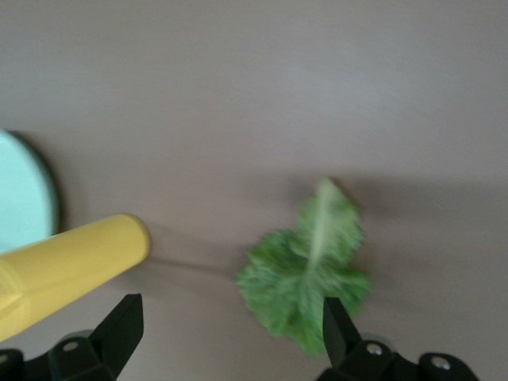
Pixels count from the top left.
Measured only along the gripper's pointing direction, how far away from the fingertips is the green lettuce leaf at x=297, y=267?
12.3 centimeters

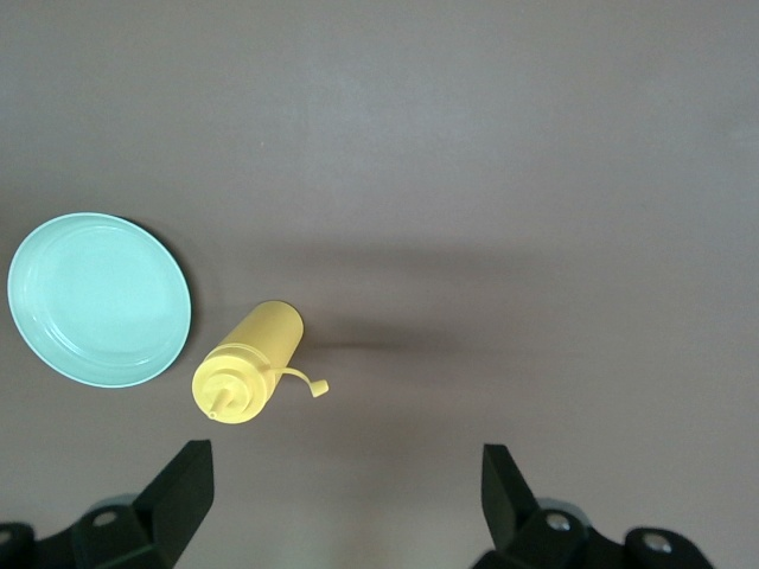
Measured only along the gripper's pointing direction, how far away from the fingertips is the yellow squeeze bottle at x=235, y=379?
19.3 centimeters

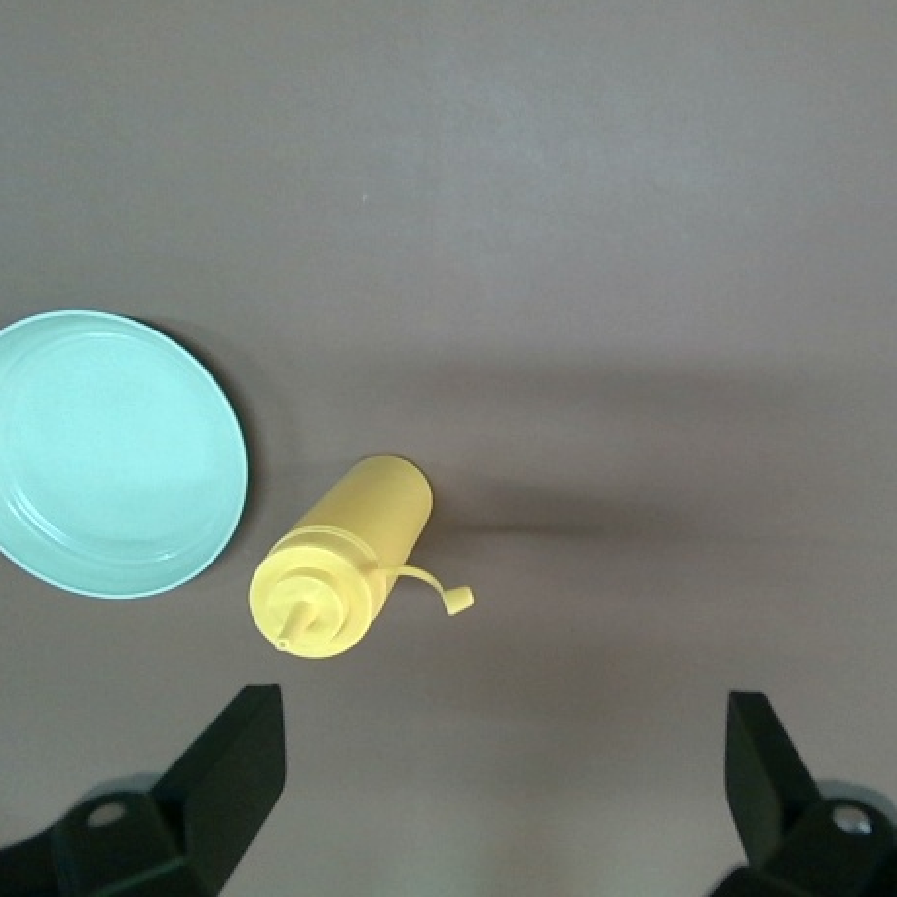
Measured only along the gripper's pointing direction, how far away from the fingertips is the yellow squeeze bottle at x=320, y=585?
19.2 centimeters

